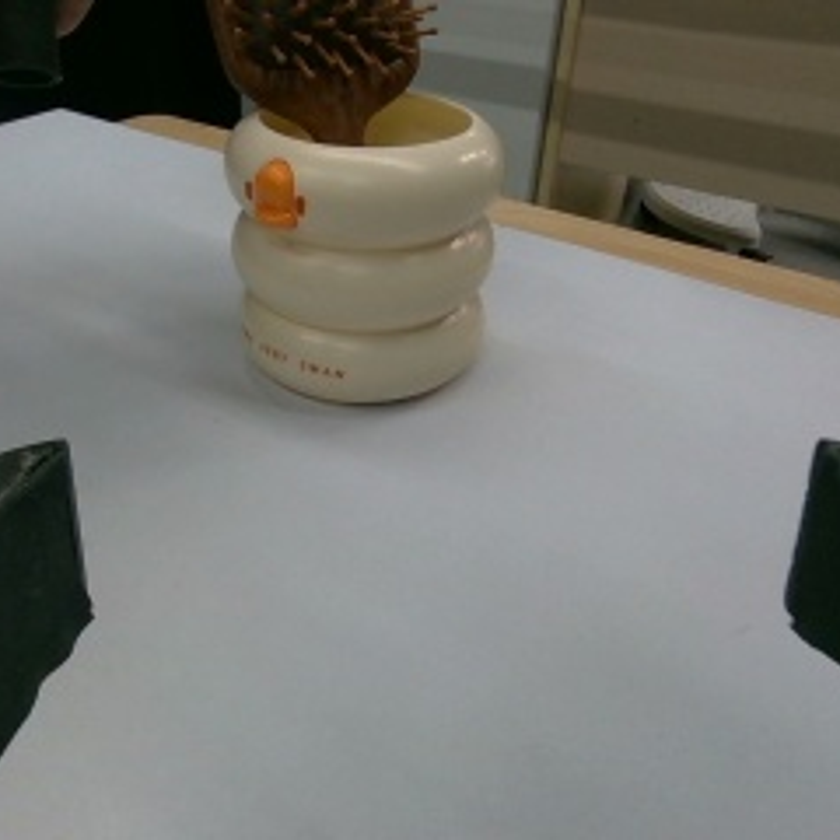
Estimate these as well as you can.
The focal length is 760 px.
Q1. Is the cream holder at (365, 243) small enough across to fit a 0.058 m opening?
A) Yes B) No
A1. B) No

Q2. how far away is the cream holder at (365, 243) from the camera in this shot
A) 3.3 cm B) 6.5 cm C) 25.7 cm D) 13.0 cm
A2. C) 25.7 cm

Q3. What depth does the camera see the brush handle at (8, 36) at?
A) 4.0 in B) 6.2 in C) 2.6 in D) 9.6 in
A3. D) 9.6 in

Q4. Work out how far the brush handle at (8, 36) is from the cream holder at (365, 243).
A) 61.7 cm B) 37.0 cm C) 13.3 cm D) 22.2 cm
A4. C) 13.3 cm

